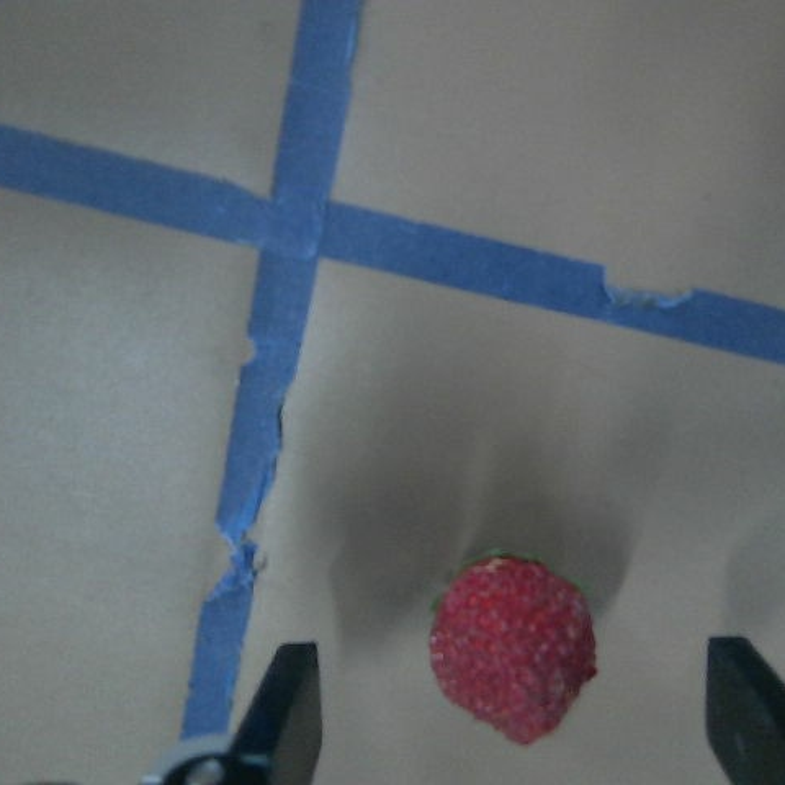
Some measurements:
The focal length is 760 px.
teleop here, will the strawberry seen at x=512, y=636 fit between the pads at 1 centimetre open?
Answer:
No
